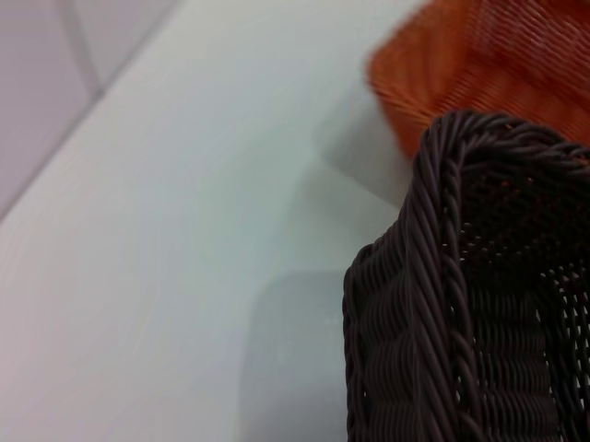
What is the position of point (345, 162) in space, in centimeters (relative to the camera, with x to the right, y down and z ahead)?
(4.7, -5.1, 46.7)

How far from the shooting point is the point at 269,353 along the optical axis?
0.380m

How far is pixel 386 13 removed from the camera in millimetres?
569

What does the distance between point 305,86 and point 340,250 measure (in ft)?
0.584

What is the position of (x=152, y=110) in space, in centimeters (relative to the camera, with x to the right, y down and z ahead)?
(-12.2, -10.2, 50.7)

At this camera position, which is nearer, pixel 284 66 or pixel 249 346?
pixel 249 346

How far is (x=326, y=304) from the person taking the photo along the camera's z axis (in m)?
0.398

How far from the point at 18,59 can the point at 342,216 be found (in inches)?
10.29

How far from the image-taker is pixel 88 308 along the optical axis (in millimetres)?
403

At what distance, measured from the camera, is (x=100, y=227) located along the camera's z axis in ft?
1.444

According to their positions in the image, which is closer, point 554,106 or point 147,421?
point 147,421

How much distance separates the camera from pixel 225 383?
0.370 meters

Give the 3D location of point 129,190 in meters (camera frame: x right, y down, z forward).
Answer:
(-0.130, -0.027, 0.460)

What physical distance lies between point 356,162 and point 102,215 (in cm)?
20.9

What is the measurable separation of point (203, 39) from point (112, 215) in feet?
0.702

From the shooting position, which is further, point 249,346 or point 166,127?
point 166,127

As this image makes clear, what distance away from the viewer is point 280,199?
44.9cm

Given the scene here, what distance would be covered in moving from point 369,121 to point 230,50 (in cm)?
15.9

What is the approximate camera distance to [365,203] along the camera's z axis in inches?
17.49

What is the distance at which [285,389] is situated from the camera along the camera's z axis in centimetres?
36.6

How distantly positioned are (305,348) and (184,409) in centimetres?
8.7
